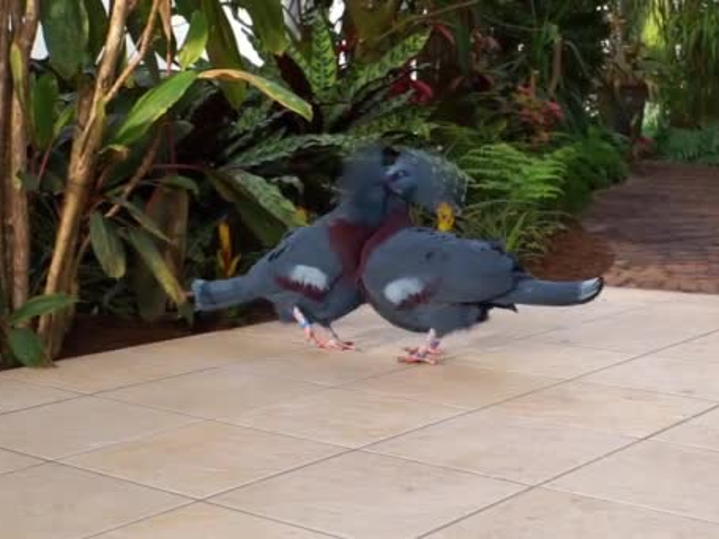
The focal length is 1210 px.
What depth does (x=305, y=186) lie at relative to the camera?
5.87 m

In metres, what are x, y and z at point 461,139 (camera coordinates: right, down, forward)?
(0.62, -0.80, 7.41)

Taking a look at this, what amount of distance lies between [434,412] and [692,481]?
35.8 inches

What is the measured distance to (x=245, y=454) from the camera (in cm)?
306

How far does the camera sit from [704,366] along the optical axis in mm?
4103

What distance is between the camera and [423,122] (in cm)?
602

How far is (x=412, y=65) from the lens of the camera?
314 inches

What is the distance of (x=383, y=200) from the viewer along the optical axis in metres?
4.16

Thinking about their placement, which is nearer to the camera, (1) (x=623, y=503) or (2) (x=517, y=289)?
(1) (x=623, y=503)

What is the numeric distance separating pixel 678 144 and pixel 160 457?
37.3ft

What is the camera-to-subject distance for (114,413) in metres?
3.51

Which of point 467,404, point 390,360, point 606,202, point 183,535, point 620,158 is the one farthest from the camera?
point 620,158

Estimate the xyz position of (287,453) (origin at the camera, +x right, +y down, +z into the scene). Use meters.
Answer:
(-0.18, 0.46, 3.07)

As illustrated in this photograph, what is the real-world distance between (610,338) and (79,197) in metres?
2.05

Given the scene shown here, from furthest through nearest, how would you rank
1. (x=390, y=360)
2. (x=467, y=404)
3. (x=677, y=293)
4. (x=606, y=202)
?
(x=606, y=202), (x=677, y=293), (x=390, y=360), (x=467, y=404)

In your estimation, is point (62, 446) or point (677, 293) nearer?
point (62, 446)

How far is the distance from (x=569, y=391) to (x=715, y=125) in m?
10.8

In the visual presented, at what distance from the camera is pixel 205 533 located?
2476mm

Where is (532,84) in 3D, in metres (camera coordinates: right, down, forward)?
(1.32, -1.42, 9.24)

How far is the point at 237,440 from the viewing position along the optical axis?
3196 millimetres

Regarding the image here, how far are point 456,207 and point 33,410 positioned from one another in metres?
1.55

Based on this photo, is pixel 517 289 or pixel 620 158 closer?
pixel 517 289

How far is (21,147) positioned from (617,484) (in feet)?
8.10
